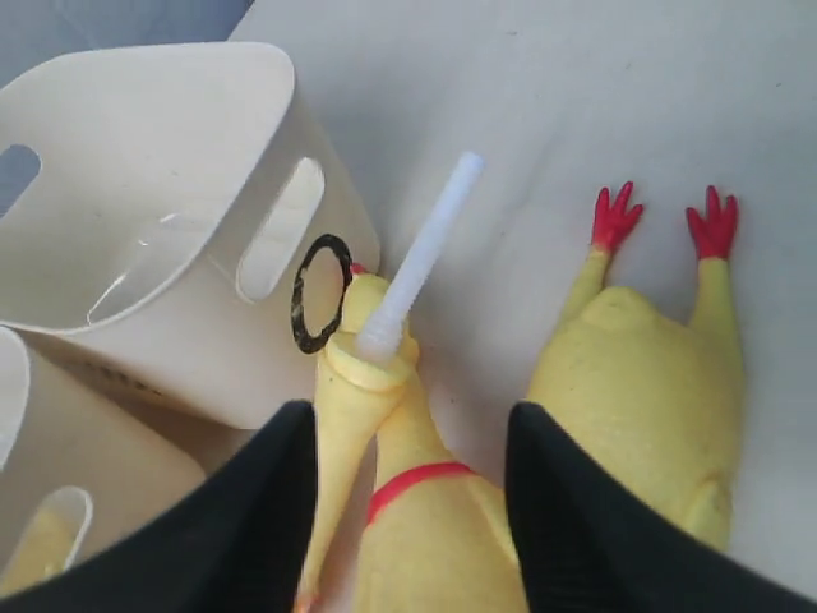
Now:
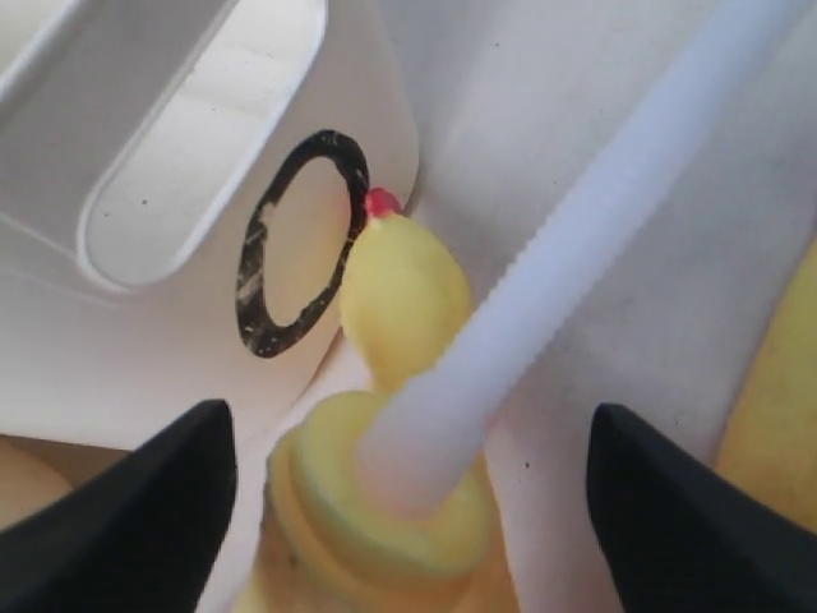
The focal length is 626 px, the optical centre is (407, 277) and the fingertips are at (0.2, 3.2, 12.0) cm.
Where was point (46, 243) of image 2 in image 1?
[225, 275]
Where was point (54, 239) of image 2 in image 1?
[228, 273]
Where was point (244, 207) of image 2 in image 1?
[294, 268]
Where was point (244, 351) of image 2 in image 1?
[295, 347]
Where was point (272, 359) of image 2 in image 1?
[309, 355]
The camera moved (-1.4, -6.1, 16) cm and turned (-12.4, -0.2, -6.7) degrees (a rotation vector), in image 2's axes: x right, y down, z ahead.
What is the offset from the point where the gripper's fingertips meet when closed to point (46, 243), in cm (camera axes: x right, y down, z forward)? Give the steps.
Same point in image 1: (225, 275)
Lens distortion: small
With the camera's turn undone = (225, 275) rotated by (12.4, 0.2, 6.7) degrees = (232, 116)
Shift in x = 232 - 46 = 186 px
Pixels from centre = 232 - 407 = -175 px
Depth = (focal length * move right - pixels from centre * move ahead) / shift = (626 * (-1.4) - (-175) * 16) / 186 = (-876.4 - (-2800)) / 186 = 1923.6 / 186 = 10.3 cm
Right of the camera = (x - centre x) * depth / focal length = (46 - 407) * 10.3 / 626 = -5.9 cm
Down from the camera = (y - centre y) * depth / focal length = (243 - 277) * 10.3 / 626 = -0.6 cm
From the fingertips = (right, down, depth) - fingertips = (-5.9, -0.6, 10.3) - (0.2, 3.2, 12.0) = (-6.1, -3.8, -1.7) cm
If I closed now, would that point be between the fingertips? no
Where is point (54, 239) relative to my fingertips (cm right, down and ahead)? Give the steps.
Same point in image 1: (228, 273)
Lens distortion: small
With the camera's turn undone = (228, 273) rotated by (12.4, 0.2, 6.7) degrees = (235, 114)
Shift in x = 235 - 54 = 181 px
Pixels from centre = 235 - 407 = -172 px
Depth = (focal length * move right - pixels from centre * move ahead) / shift = (626 * (-1.4) - (-172) * 16) / 181 = (-876.4 - (-2752)) / 181 = 1875.6 / 181 = 10.4 cm
Right of the camera = (x - centre x) * depth / focal length = (54 - 407) * 10.4 / 626 = -5.9 cm
Down from the camera = (y - centre y) * depth / focal length = (239 - 277) * 10.4 / 626 = -0.6 cm
From the fingertips = (right, down, depth) - fingertips = (-5.9, -0.6, 10.4) - (0.2, 3.2, 12.0) = (-6.1, -3.8, -1.6) cm
If I closed now, would that point be between the fingertips? no
